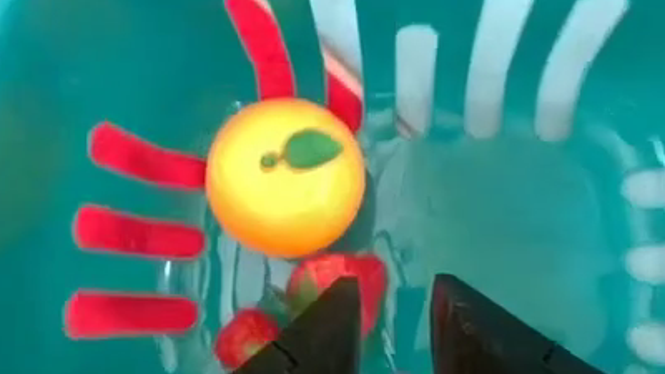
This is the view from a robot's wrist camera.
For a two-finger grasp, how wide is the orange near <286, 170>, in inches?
1.9 in

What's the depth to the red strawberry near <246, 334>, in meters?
0.185 m

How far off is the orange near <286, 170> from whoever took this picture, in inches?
6.3 in

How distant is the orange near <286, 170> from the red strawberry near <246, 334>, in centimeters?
6.3 cm

